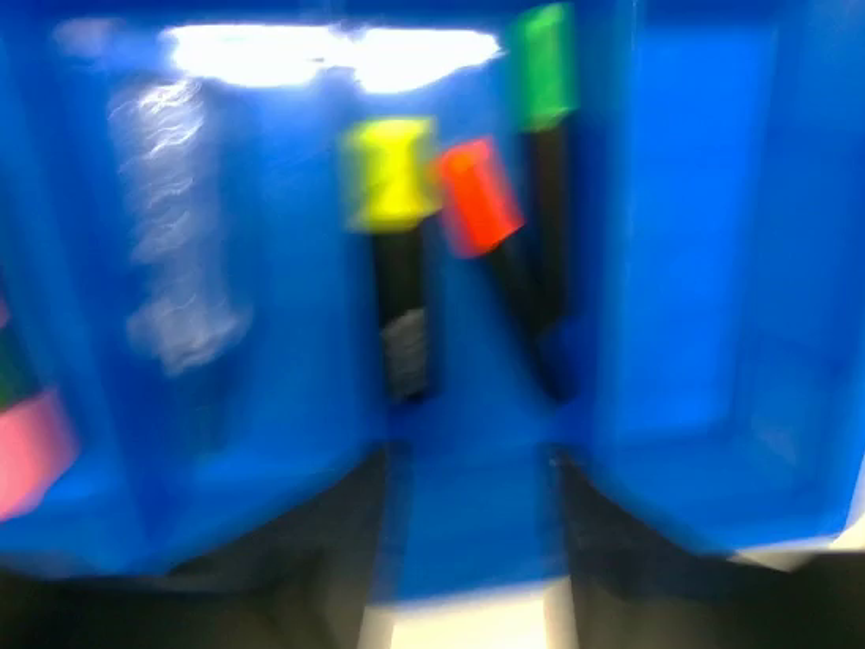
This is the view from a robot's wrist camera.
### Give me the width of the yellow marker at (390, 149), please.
0.029 metres

